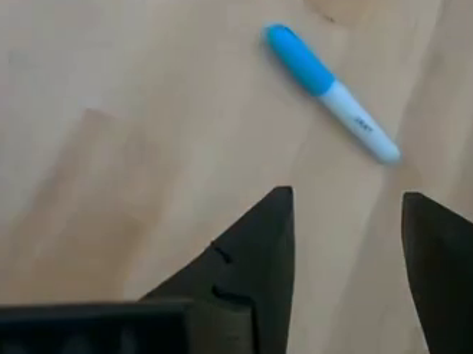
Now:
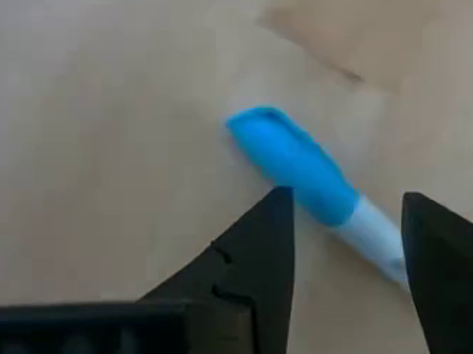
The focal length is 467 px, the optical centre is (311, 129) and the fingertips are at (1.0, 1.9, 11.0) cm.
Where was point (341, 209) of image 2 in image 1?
[325, 84]
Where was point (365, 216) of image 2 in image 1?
[338, 92]
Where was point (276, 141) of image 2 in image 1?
[291, 43]
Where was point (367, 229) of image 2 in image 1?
[339, 98]
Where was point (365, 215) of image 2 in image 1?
[338, 91]
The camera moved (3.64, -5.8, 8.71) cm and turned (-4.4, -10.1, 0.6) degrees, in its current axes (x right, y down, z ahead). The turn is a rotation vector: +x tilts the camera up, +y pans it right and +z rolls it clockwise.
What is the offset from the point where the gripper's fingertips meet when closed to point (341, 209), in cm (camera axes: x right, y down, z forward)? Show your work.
Same point in image 1: (325, 84)
Lens distortion: small
Without the rotation = (325, 84) rotated by (4.4, 10.1, -0.6) degrees = (409, 45)
Disparity in y = 45 − 209 = -164 px
Pixels from centre = 45 − 129 = -84 px
Depth = (focal length × move down − pixels from centre × move ahead) / disparity = (467 × (-5.8) − (-84) × 8.71) / (-164) = (-2708.6 − (-731.64)) / (-164) = -1976.96 / (-164) = 12.1 cm
Right of the camera = (x − centre x) × depth / focal length = (341 − 311) × 12.1 / 467 = 0.8 cm
Down from the camera = (y − centre y) × depth / focal length = (209 − 129) × 12.1 / 467 = 2.1 cm
From the fingertips = (right, down, depth) − fingertips = (0.8, 2.1, 12.1) − (1.0, 1.9, 11.0) = (-0.2, 0.2, 1.1) cm
Between the fingers? maybe
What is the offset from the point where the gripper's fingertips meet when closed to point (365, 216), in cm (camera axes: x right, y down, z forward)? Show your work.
Same point in image 1: (338, 92)
Lens distortion: small
Without the rotation = (338, 92) rotated by (4.4, 10.1, -0.6) degrees = (422, 53)
Disparity in y = 53 − 216 = -163 px
Pixels from centre = 53 − 129 = -76 px
Depth = (focal length × move down − pixels from centre × move ahead) / disparity = (467 × (-5.8) − (-76) × 8.71) / (-163) = (-2708.6 − (-661.96)) / (-163) = -2046.64 / (-163) = 12.6 cm
Right of the camera = (x − centre x) × depth / focal length = (365 − 311) × 12.6 / 467 = 1.5 cm
Down from the camera = (y − centre y) × depth / focal length = (216 − 129) × 12.6 / 467 = 2.3 cm
From the fingertips = (right, down, depth) − fingertips = (1.5, 2.3, 12.6) − (1.0, 1.9, 11.0) = (0.5, 0.4, 1.6) cm
Between the fingers? maybe
